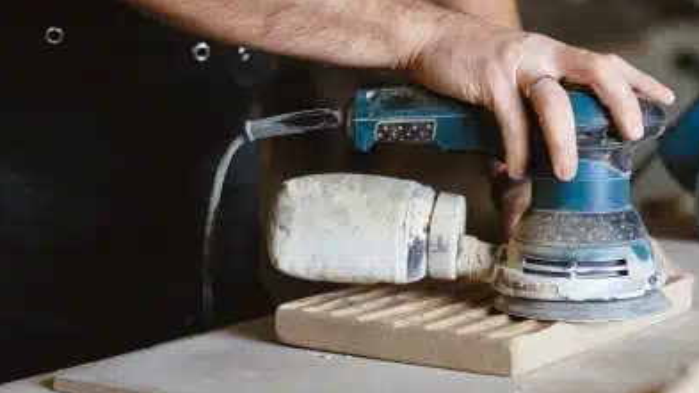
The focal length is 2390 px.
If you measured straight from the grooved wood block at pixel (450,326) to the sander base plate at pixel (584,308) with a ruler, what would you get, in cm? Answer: 9.6 centimeters.
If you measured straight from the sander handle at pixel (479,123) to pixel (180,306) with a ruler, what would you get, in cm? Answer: 49.6 centimeters.
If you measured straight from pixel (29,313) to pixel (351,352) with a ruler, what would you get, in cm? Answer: 45.6 centimeters.
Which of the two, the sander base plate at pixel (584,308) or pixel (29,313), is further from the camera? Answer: Pixel (29,313).
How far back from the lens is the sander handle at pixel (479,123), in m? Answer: 1.699 meters.
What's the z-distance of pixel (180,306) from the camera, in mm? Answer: 2099 millimeters.
